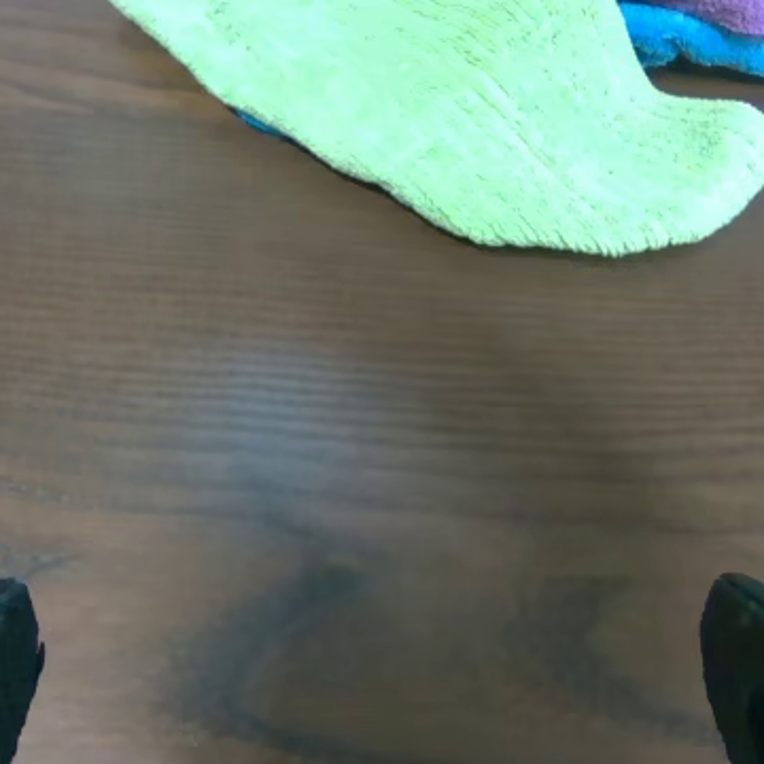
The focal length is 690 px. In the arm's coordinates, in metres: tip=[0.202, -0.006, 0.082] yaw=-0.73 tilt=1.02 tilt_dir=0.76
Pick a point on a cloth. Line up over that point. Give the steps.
Cloth: pixel (480, 105)
Where the gripper would land: (308, 723)
Error right in the image ≈ 0.054 m
Error up in the image ≈ 0.211 m
Image right, in the arm's axes = (cos(yaw), sin(yaw)) = (cos(-0.73), sin(-0.73)) = (0.745, -0.667)
Image up, in the arm's axes = (-sin(yaw), cos(yaw)) = (0.667, 0.745)
Move = error right * image right + error up * image up = 0.054 * (0.745, -0.667) + 0.211 * (0.667, 0.745) = (0.181, 0.121) m
New position = tip + move = (0.202, -0.006) + (0.181, 0.121) = (0.383, 0.115) m
Length of the move = sqrt(0.181^2 + 0.121^2) = 0.218 m
Already lined up (within 0.02 m)? 0.218 >= 0.02, so no
